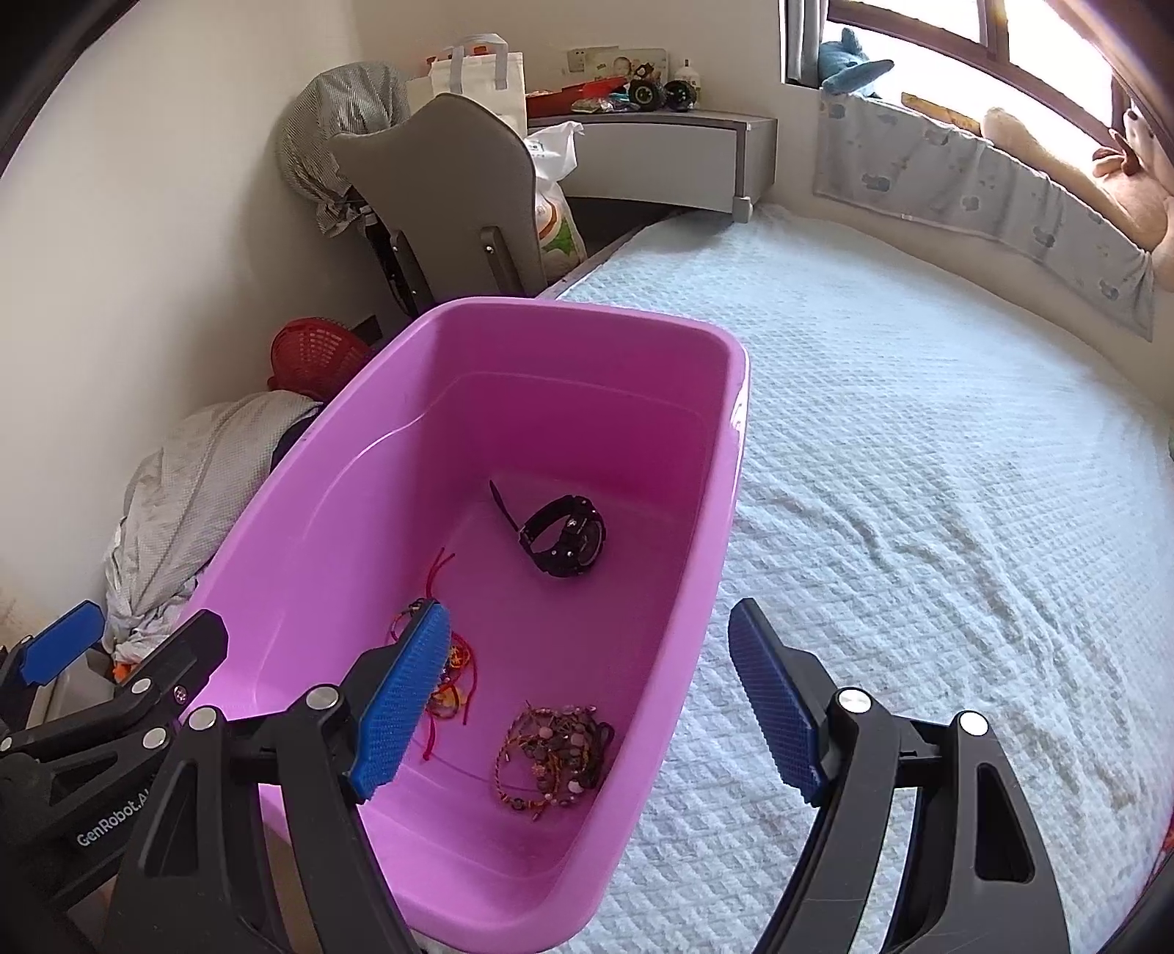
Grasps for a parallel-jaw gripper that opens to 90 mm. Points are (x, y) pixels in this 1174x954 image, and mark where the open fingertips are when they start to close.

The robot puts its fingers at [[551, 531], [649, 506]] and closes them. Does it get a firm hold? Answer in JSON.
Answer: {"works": false, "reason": "blocked"}

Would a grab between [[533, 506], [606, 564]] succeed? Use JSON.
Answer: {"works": true}

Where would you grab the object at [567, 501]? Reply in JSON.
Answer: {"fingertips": [[511, 552], [613, 528]]}

